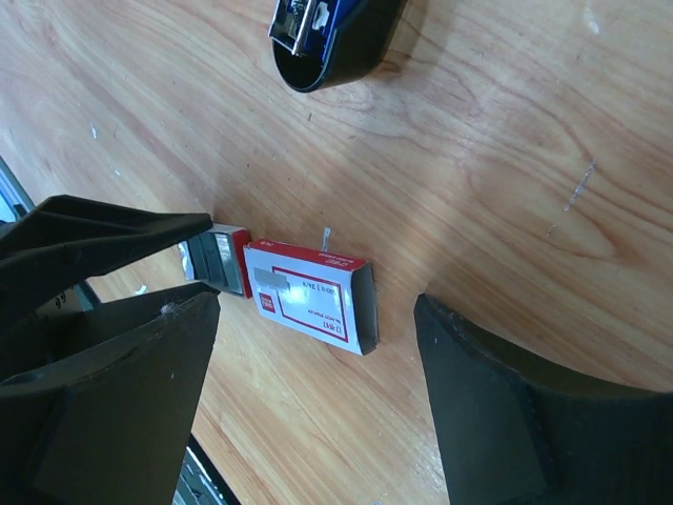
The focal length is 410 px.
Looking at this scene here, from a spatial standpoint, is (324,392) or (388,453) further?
(324,392)

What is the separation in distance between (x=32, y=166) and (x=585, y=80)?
0.590 meters

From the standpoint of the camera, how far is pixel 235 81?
18.6cm

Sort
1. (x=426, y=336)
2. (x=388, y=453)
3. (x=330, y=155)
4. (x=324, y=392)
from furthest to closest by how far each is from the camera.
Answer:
1. (x=324, y=392)
2. (x=388, y=453)
3. (x=330, y=155)
4. (x=426, y=336)

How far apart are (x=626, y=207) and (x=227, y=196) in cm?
17.7

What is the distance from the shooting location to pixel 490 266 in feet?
0.423

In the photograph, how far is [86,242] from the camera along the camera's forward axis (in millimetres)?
172

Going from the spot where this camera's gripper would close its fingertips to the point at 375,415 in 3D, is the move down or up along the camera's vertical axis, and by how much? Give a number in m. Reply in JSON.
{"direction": "down", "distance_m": 0.058}

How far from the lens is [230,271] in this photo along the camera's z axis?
0.220 meters

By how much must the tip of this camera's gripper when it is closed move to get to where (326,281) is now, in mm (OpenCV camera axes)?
(4, -7, 15)

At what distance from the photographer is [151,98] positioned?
0.243 metres

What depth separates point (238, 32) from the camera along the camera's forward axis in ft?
0.571

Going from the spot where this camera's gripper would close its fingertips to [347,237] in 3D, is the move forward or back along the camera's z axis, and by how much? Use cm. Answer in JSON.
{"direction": "forward", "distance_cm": 1.9}

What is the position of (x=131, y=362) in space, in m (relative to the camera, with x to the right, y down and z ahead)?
(-0.043, 0.024, 0.087)

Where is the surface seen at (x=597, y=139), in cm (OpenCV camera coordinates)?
(6.5, -2.7, 9.9)

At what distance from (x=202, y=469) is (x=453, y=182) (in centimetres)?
40.8

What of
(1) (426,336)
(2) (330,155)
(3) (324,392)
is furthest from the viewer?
(3) (324,392)

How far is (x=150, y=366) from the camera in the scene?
95 millimetres

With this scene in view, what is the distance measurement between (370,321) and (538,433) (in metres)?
0.106

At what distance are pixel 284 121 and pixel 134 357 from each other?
11.6 cm

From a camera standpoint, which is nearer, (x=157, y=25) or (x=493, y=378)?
(x=493, y=378)

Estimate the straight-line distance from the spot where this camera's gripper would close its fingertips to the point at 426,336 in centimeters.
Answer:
4.1

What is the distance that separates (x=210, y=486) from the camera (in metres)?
0.407

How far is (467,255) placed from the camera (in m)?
0.133

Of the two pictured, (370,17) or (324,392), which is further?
(324,392)

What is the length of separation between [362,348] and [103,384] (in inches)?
4.20

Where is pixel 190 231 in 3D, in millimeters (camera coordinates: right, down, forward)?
(-75, -9, 215)
